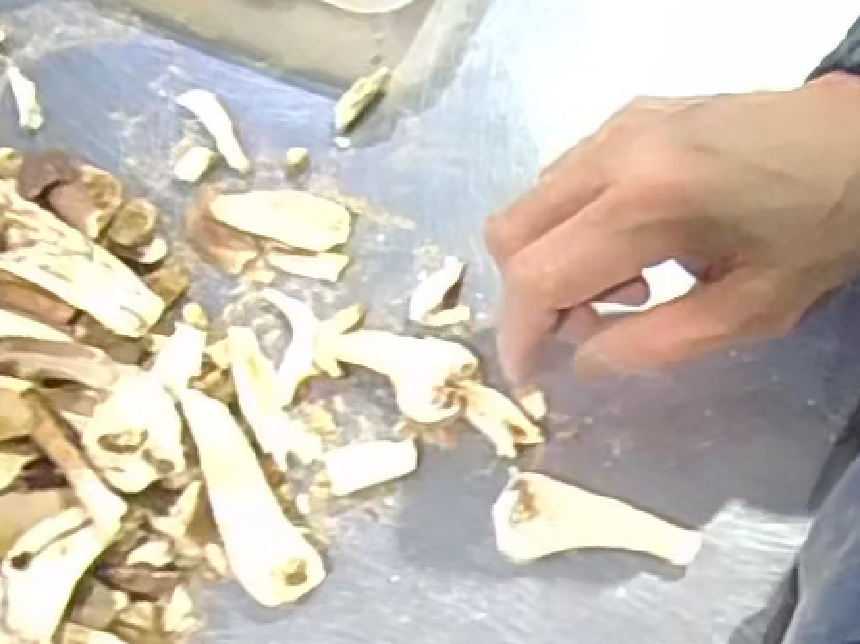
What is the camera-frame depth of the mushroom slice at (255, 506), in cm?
36.7
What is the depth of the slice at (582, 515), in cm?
36.5
